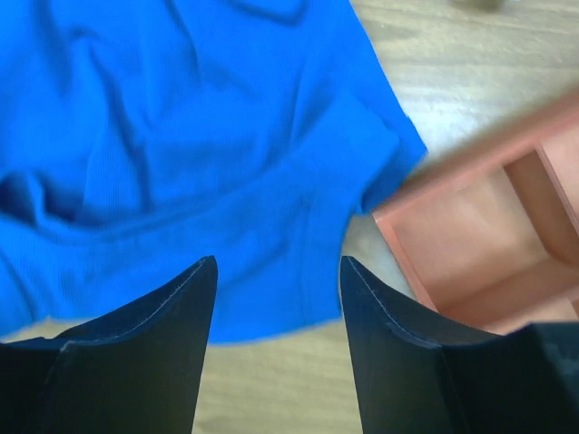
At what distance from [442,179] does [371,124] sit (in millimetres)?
48

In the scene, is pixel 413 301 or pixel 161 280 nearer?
pixel 413 301

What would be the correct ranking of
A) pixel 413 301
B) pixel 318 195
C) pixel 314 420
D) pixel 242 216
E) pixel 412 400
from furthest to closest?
pixel 314 420 > pixel 242 216 > pixel 318 195 > pixel 413 301 > pixel 412 400

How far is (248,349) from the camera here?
10.61 inches

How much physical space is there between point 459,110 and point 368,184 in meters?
0.09

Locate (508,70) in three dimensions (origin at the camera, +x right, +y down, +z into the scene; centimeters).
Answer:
(13.3, -8.9, 21.3)

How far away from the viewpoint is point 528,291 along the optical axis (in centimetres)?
20.7

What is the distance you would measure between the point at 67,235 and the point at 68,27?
126 mm

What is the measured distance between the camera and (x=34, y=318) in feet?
0.81

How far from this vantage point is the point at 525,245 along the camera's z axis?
228mm

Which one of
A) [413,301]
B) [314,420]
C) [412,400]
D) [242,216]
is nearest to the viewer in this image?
[412,400]

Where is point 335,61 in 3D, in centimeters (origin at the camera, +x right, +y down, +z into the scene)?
(2.7, -9.0, 20.6)

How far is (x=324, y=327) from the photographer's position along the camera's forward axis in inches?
10.20

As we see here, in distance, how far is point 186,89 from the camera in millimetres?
225

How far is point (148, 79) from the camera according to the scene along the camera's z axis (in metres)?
0.22

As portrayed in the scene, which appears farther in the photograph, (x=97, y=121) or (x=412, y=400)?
(x=97, y=121)

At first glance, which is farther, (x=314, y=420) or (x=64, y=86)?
(x=314, y=420)

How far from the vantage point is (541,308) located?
7.51 inches

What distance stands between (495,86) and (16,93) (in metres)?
0.30

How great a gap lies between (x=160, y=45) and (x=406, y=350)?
0.22 m

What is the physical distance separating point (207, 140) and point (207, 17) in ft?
0.23

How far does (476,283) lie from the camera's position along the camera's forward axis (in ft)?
0.77

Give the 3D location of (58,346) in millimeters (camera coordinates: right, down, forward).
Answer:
(-36, 20, 54)
